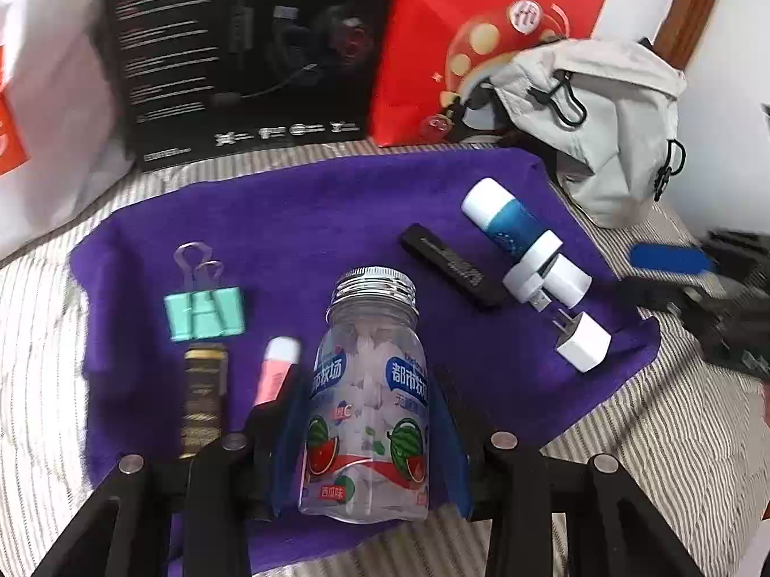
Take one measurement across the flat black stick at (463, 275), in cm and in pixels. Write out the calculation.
Physical size ≈ 8.2 cm
Edge pixels: (403, 231), (503, 305)
Size in the image = √((503 - 403)² + (305 - 231)²) = 124 px
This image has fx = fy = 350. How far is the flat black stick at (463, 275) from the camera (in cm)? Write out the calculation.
Depth = focal length · physical size / size in the image = 350 · 8.2 / 124 = 23.1 cm
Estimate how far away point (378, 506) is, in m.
0.076
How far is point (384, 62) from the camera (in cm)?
24.9
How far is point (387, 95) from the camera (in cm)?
27.1
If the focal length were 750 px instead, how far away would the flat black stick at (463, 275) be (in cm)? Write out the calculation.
Depth = focal length · physical size / size in the image = 750 · 8.2 / 124 = 49.6 cm
